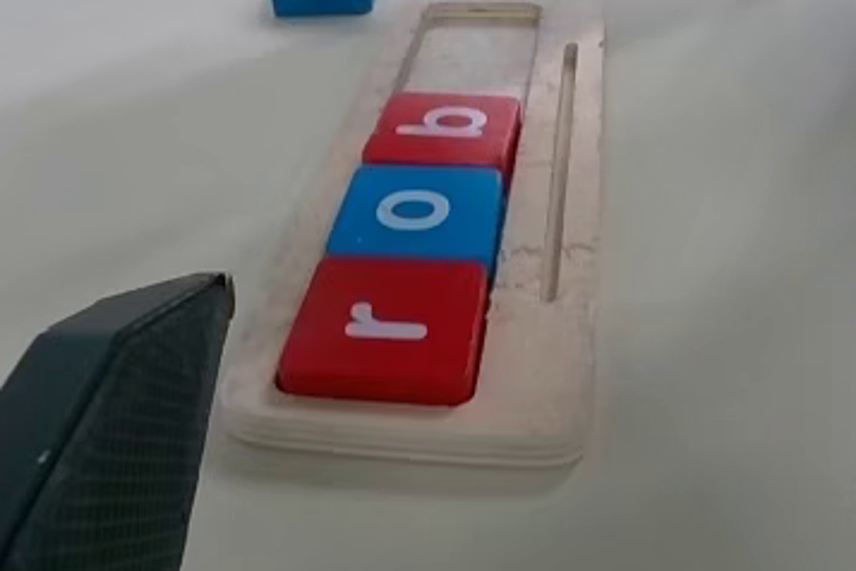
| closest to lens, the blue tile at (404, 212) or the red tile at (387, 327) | the red tile |
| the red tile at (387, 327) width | 2.9 cm |
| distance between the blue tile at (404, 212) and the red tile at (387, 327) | 3.1 cm |
